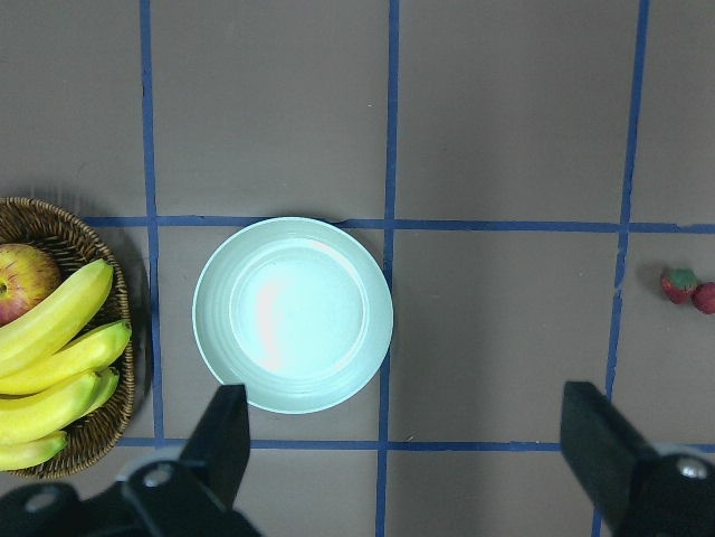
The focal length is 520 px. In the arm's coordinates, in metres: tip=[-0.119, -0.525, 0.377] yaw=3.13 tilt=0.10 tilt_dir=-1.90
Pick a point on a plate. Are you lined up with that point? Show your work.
Plate: at (292, 312)
Spot straight below the gripper: (376, 266)
Error right in the image ≈ -0.085 m
Error up in the image ≈ -0.048 m
Image right, in the arm's axes = (cos(yaw), sin(yaw)) = (cos(3.13), sin(3.13)) = (-1.000, 0.012)
Image up, in the arm's axes = (-sin(yaw), cos(yaw)) = (-0.012, -1.000)
Move = error right × image right + error up × image up = -0.085 × (-1.000, 0.012) + (-0.048) × (-0.012, -1.000) = (0.086, 0.047) m
Goal = tip + move = (-0.119, -0.525) + (0.086, 0.047) = (-0.033, -0.478) m
Length of the move = √(0.086² + 0.047²) = 0.098 m
Lined up (within 0.02 m)? 0.098 ≥ 0.02, so no
